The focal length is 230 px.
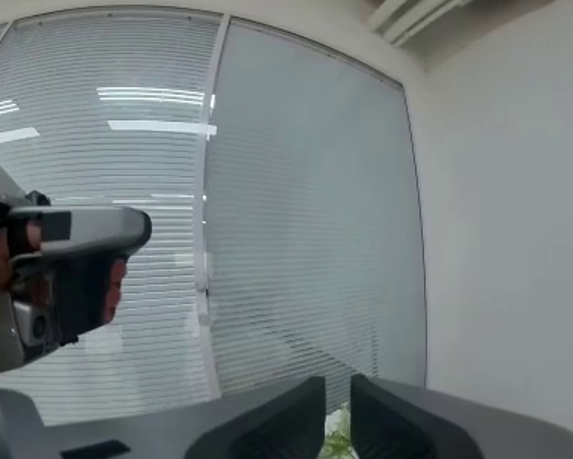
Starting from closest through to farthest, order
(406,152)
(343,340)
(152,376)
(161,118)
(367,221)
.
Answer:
(152,376) → (161,118) → (343,340) → (367,221) → (406,152)

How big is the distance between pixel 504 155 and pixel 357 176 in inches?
32.61

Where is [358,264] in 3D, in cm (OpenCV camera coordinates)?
(31.9, 15.1, 96.5)

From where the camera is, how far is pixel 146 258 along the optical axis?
694 millimetres

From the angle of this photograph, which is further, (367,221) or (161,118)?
(367,221)

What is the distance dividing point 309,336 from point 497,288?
0.984 meters

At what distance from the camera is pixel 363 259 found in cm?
97.9

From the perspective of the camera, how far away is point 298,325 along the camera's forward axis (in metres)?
0.818

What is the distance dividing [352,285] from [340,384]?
45.9 cm

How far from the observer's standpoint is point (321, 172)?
959mm

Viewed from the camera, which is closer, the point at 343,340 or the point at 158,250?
the point at 158,250

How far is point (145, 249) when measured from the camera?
2.280ft

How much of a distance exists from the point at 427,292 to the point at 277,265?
923 millimetres

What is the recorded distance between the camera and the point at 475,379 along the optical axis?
78.1cm

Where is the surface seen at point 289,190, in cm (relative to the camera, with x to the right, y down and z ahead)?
(1.0, -15.1, 89.1)

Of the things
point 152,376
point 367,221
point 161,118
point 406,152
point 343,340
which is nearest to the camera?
point 152,376

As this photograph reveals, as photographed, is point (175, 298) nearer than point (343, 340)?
Yes

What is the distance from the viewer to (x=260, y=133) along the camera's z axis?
0.884m

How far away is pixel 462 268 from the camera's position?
1017 millimetres

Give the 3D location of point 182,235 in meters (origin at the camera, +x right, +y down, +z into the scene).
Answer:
(-0.340, 0.013, 0.741)

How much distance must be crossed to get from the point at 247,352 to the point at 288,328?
0.566 ft

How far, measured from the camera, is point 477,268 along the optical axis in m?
0.932

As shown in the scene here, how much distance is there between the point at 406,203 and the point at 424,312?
651mm
